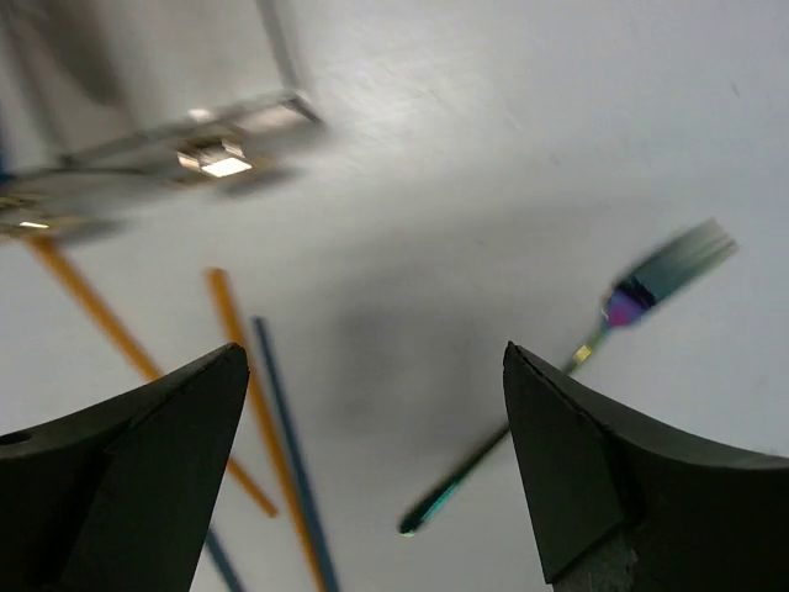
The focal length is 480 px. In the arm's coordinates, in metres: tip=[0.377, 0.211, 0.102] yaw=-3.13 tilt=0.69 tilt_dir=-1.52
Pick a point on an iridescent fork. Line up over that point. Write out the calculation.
Iridescent fork: at (694, 252)
Where the gripper would land: (387, 305)
Gap right in the picture ≈ 0.143 m
Gap up in the picture ≈ 0.025 m
Picture right, in the arm's axes = (cos(yaw), sin(yaw)) = (cos(-3.13), sin(-3.13)) = (-1.000, -0.012)
Picture up, in the arm's axes = (-sin(yaw), cos(yaw)) = (0.012, -1.000)
Move = gap right * picture right + gap up * picture up = 0.143 * (-1.000, -0.012) + 0.025 * (0.012, -1.000) = (-0.143, -0.027) m
Target = tip + move = (0.377, 0.211) + (-0.143, -0.027) = (0.234, 0.184) m
Distance to move = sqrt((-0.143)^2 + (-0.027)^2) = 0.146 m
Lined up before moving (within 0.02 m)? 0.146 >= 0.02, so no
